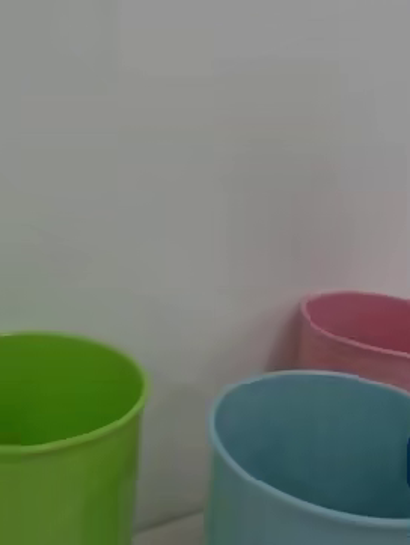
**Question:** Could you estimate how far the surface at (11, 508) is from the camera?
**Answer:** 12.5 inches.

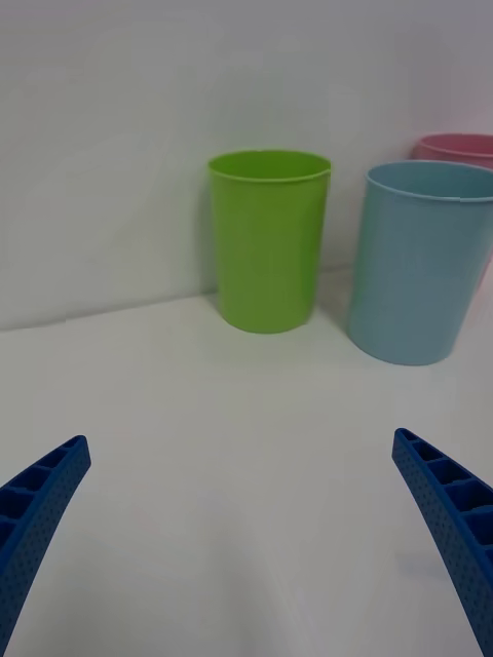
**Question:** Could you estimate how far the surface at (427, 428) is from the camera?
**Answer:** 17.4 inches.

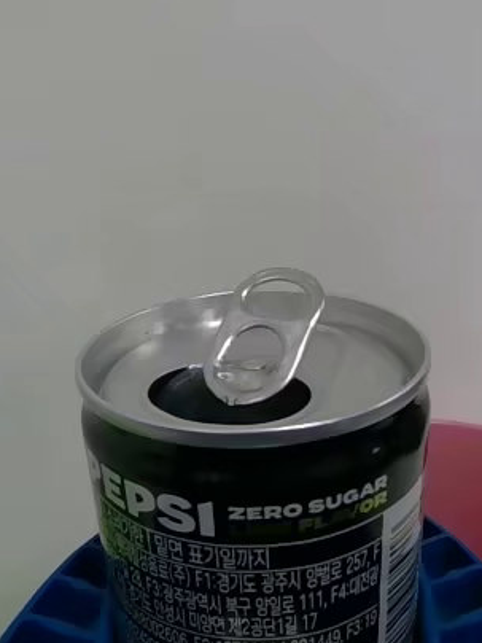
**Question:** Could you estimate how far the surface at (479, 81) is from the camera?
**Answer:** 14.0 inches.

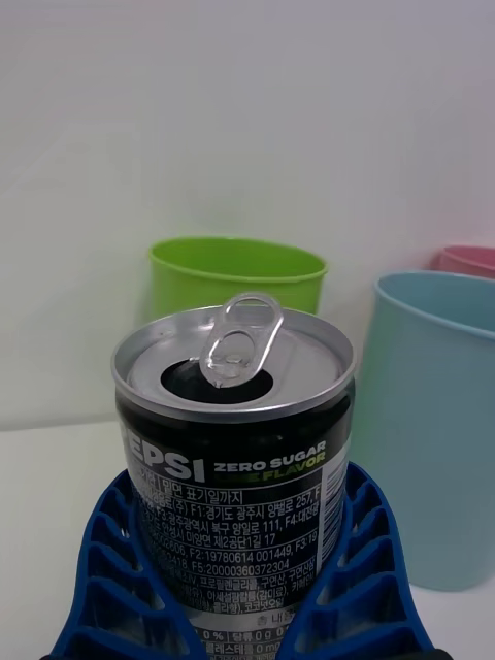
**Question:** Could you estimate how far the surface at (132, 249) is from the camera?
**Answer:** 16.7 inches.

